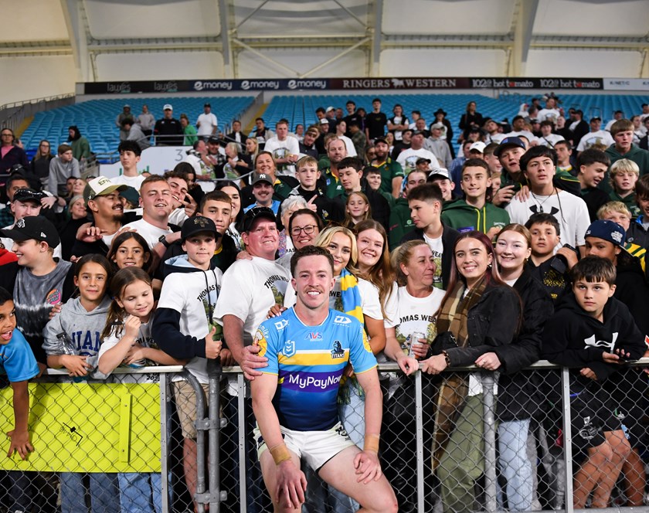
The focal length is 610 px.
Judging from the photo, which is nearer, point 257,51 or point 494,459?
point 494,459

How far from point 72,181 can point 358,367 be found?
781 cm

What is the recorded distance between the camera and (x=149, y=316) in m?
3.70

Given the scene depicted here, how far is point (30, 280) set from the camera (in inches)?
156

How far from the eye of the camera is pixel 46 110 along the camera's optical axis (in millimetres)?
21188

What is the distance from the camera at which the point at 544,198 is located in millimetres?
4949

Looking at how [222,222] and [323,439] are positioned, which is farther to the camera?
[222,222]

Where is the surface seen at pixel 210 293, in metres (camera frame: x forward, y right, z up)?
(3.76, -0.70, -0.23)

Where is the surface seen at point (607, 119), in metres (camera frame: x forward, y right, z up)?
(19.23, 8.94, 4.33)

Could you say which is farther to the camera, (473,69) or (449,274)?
(473,69)

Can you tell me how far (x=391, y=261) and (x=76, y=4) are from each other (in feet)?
70.9

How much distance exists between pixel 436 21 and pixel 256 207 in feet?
68.5

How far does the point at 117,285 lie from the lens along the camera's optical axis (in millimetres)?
3604

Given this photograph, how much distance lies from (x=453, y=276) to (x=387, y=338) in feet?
1.85

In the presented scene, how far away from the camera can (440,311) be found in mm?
3656

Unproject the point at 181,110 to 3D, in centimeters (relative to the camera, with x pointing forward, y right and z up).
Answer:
(1983, -467, 477)

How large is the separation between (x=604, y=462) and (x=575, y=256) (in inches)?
56.9

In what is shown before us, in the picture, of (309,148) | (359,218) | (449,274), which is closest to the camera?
(449,274)

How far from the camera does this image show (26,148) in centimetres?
1691

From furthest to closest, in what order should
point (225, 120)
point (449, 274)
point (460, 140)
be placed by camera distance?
point (225, 120)
point (460, 140)
point (449, 274)

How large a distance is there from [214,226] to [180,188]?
1.72 m

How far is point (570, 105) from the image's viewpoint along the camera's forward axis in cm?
2045

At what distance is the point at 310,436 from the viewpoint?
316 centimetres
